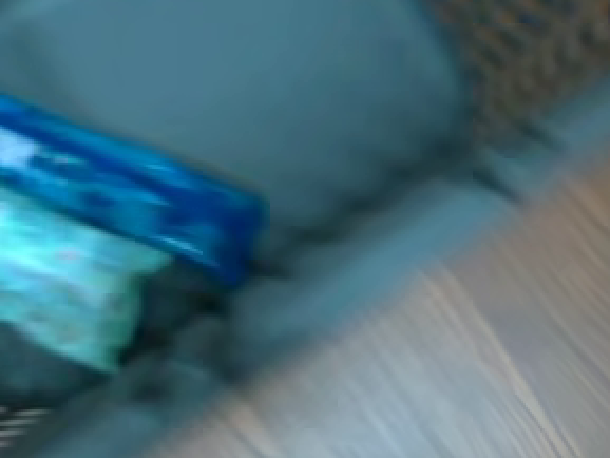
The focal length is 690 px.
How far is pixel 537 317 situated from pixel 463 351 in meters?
0.058

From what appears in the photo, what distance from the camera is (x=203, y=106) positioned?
17.56 inches

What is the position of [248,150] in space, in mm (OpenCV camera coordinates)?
(-35, -49, 442)

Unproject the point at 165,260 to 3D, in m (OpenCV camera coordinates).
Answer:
(-0.084, 0.020, 0.423)

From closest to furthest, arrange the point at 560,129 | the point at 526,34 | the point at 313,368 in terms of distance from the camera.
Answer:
the point at 560,129 < the point at 526,34 < the point at 313,368

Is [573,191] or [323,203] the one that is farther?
[573,191]

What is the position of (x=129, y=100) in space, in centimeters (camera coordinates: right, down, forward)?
(-11.0, -8.1, 44.5)

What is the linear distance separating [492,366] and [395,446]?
85mm

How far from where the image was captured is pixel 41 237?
1.349ft

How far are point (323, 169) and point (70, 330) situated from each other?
0.181m

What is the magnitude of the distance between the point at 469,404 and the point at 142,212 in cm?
24.5

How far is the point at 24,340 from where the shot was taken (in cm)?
41.3

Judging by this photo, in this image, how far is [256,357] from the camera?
0.606 ft

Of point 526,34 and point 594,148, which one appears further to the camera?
point 526,34

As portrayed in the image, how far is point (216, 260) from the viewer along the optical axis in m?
0.413

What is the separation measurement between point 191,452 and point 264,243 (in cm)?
14.0

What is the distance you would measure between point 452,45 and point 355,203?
0.121m

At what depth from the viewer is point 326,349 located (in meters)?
0.446

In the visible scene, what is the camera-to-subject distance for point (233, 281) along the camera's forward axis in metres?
0.419

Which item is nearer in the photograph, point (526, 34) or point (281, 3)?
point (526, 34)

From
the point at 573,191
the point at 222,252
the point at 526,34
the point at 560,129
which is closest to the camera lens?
the point at 560,129

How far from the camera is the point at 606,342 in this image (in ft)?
1.519

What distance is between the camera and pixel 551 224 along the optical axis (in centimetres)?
47.5
